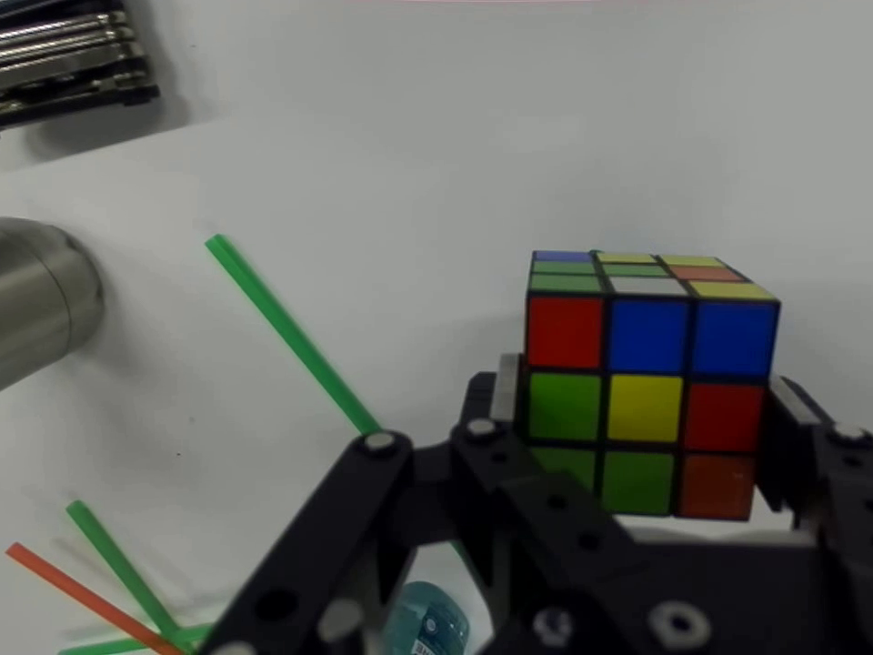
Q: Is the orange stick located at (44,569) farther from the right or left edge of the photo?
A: right
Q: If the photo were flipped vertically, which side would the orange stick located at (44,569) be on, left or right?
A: left
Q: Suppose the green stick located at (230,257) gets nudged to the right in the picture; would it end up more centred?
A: yes
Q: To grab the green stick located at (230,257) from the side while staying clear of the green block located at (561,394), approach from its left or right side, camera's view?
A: left
